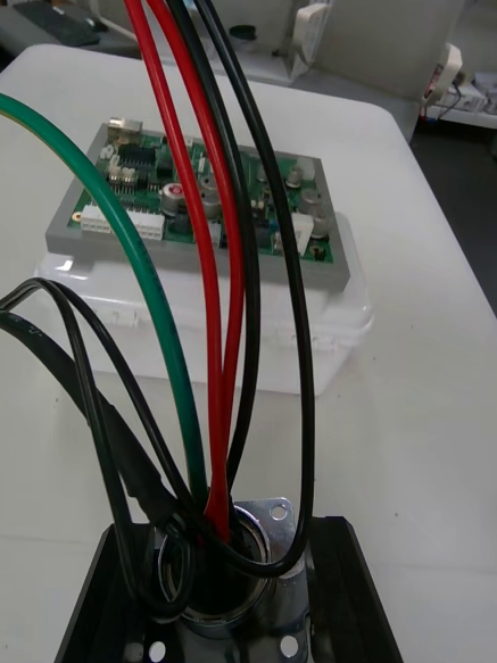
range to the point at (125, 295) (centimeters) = 30
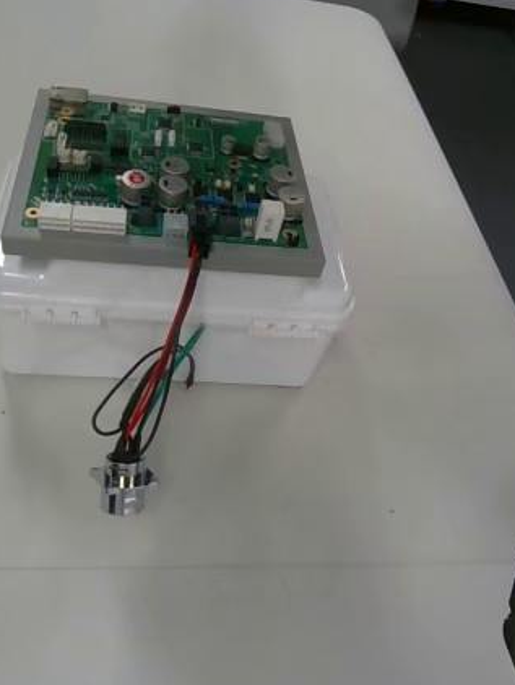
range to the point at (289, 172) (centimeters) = 42
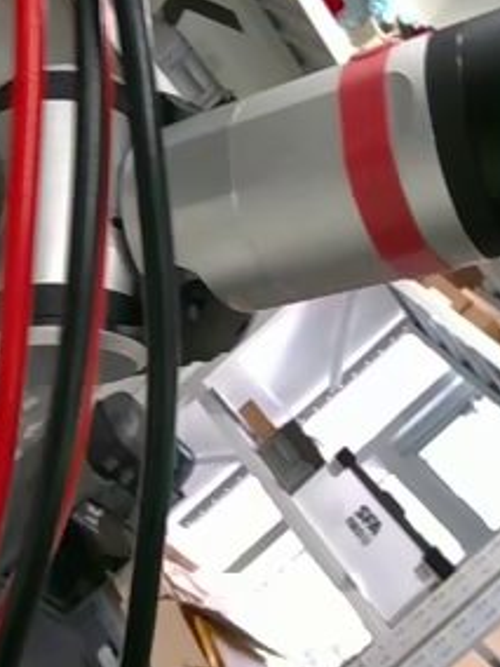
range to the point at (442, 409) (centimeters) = 355
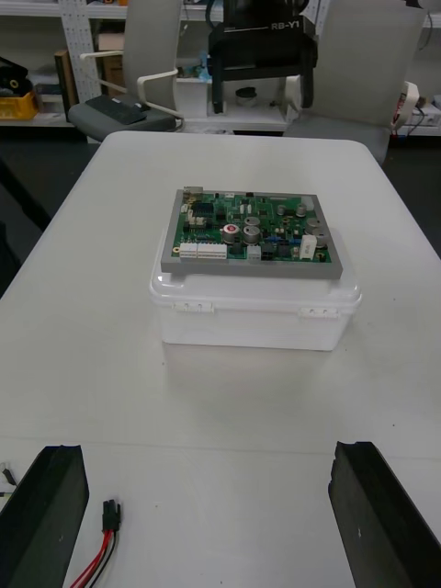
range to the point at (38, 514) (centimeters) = 8
